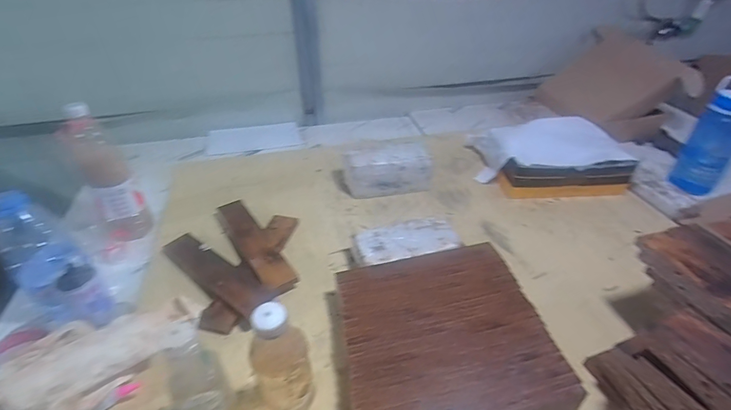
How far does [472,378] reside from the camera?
53.4 centimetres

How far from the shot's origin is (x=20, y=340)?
62.7 cm

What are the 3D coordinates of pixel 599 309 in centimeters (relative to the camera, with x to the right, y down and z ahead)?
(43.8, 19.5, 72.2)

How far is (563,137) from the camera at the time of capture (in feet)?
3.678

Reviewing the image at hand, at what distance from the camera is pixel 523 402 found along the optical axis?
51.6cm

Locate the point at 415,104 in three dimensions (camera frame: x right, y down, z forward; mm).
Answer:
(226, -455, 1743)

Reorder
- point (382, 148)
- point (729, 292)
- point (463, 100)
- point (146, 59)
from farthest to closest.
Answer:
point (463, 100), point (146, 59), point (382, 148), point (729, 292)

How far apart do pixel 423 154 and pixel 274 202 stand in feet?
1.288

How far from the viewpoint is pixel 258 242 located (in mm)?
795

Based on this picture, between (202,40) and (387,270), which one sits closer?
(387,270)

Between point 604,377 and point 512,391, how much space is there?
6.44 inches

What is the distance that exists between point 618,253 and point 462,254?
0.360 m

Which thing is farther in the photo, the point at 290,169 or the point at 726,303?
the point at 290,169

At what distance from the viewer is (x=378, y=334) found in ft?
1.915

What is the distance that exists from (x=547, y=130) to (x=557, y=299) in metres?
0.589

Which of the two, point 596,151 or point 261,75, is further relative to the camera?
point 261,75

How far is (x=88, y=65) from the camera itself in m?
1.211

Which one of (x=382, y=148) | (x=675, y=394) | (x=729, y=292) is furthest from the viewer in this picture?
(x=382, y=148)

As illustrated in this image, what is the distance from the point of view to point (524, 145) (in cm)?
122.8

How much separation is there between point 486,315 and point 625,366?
0.190 metres

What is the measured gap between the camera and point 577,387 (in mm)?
529

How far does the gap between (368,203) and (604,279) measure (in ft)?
1.755

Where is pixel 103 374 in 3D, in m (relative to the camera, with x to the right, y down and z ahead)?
(-0.378, 0.246, 0.558)
